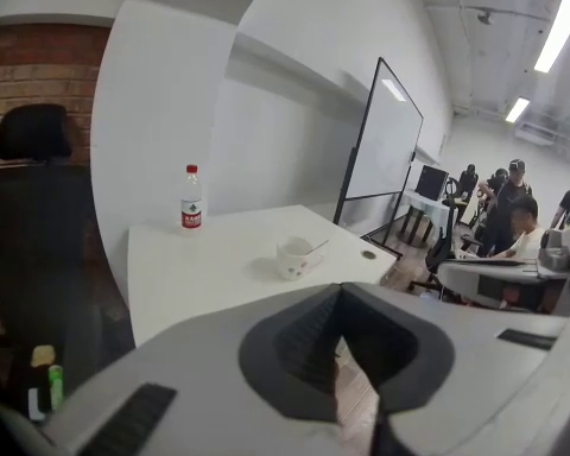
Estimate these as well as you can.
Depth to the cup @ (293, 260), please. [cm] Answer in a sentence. I'd say 46.7 cm.
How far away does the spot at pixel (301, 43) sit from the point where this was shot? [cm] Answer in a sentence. It's about 56.4 cm away.
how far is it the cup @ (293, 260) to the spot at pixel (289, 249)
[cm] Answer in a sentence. It comes to 7.1 cm.
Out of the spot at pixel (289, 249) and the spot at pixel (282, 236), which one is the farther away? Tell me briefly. Farther: the spot at pixel (282, 236)
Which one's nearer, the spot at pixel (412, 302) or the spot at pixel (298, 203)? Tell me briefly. Going with the spot at pixel (412, 302).
